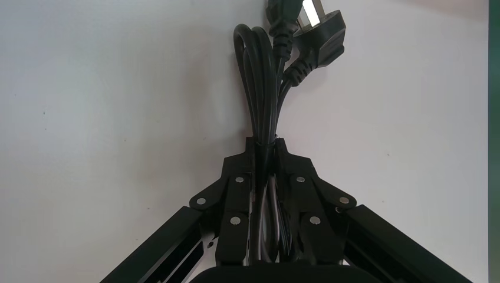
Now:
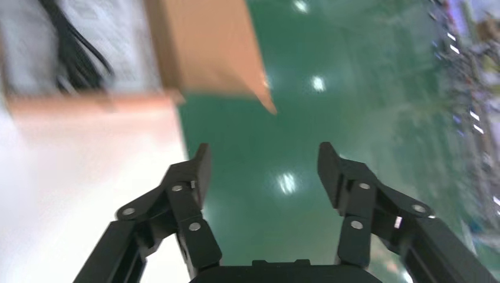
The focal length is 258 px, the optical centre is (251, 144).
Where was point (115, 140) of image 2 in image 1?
[432, 12]
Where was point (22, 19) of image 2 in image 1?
out of view
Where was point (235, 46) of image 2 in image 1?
out of view
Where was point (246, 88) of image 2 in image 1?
out of view
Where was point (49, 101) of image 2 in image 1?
out of view
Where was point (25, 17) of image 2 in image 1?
out of view
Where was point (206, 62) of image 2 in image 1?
out of view
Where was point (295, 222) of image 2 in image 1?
out of view
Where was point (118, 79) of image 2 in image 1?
out of view
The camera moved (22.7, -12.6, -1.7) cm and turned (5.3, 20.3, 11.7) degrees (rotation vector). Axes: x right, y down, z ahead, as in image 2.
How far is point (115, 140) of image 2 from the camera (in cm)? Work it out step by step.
Match in image 1: (432, 12)
Lens distortion: small
Without the rotation = (432, 12) rotated by (-5.3, -20.3, -11.7) degrees = (294, 37)
Parallax in x = 294 − 115 = 179 px
Pixels from centre = 294 − 251 = 43 px
Depth = (focal length × move right − pixels from centre × move ahead) / parallax = (258 × 22.7 − 43 × (-1.7)) / 179 = (5856.6 − (-73.1)) / 179 = 5929.7 / 179 = 33.1 cm
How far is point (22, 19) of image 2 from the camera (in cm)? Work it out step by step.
Match in image 1: out of view, so can't triangulate
Depth by eye ≈ 28.0 cm
